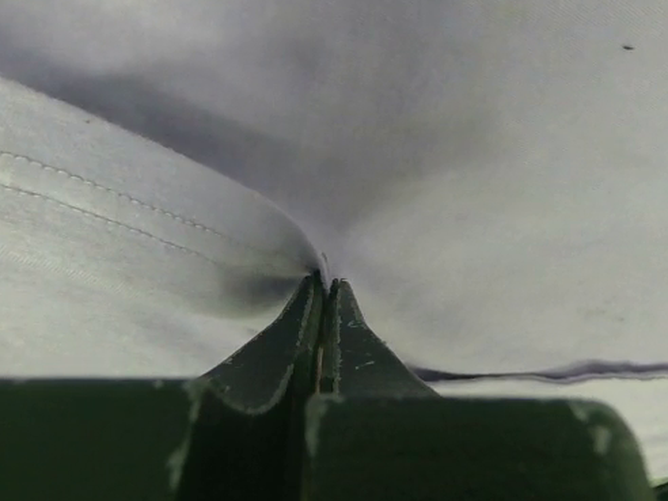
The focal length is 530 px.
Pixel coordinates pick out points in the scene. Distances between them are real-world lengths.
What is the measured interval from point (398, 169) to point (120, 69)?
3.08 inches

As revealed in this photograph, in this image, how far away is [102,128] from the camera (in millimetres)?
126

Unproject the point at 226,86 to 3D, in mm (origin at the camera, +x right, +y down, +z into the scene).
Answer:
(-26, -40, 128)

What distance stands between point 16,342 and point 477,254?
0.498 ft

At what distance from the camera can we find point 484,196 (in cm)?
17.1

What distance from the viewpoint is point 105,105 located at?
0.12 metres

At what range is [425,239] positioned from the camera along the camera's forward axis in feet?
0.58

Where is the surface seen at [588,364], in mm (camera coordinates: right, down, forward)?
(126, 56, 259)

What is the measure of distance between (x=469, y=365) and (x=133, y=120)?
0.558 ft

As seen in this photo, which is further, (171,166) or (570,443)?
(171,166)

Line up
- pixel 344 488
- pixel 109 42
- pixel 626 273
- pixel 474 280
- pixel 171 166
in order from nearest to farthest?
pixel 344 488
pixel 109 42
pixel 171 166
pixel 474 280
pixel 626 273

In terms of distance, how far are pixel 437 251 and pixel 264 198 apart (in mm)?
65

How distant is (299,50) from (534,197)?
0.10 meters

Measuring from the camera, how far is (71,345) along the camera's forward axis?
0.563ft

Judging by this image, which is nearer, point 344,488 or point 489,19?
point 344,488

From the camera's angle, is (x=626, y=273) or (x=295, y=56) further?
(x=626, y=273)

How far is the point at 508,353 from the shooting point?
0.769 feet

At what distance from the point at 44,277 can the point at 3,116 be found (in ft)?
0.16

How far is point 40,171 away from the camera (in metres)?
0.13

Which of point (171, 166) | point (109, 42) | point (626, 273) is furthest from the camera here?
point (626, 273)

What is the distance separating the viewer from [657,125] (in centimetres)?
17.0

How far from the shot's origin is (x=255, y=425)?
0.05 metres

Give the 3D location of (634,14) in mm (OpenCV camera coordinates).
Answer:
(84, -66, 141)
